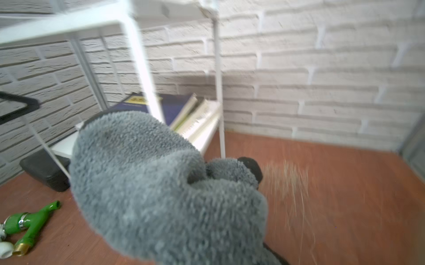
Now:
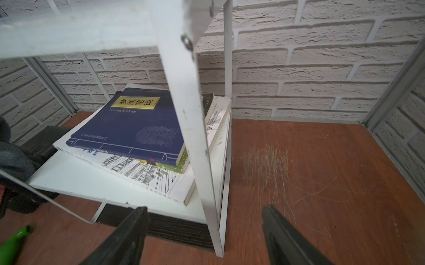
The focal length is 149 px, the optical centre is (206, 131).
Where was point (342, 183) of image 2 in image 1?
[372, 208]
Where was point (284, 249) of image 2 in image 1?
on the gripper
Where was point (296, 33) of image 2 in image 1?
[317, 56]
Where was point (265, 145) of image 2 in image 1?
[283, 161]
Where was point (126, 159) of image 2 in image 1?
moved
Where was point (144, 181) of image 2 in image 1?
moved
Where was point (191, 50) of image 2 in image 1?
moved
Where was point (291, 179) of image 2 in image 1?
[311, 196]
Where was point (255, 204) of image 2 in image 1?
[270, 215]
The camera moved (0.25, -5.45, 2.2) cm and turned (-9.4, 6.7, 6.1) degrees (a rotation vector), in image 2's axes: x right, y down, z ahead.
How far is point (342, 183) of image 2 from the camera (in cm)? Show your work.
In image 1: (372, 208)
Lens distortion: small, but non-square pixels can throw off triangulation
Depth by eye ≈ 34.5 cm
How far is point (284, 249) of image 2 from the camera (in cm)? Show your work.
In image 1: it moves with the camera, so can't triangulate
Depth by eye ≈ 7.1 cm
